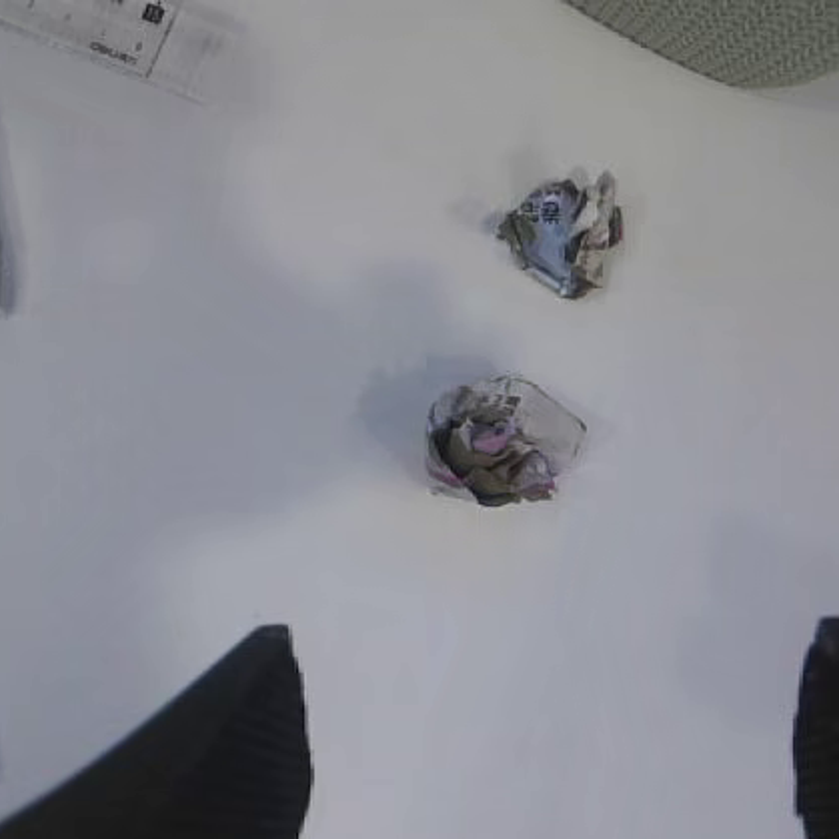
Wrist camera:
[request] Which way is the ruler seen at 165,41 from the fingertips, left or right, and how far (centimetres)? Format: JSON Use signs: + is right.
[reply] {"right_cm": -11.0}
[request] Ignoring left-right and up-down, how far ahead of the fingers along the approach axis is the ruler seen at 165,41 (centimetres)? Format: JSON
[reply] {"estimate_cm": 22.3}
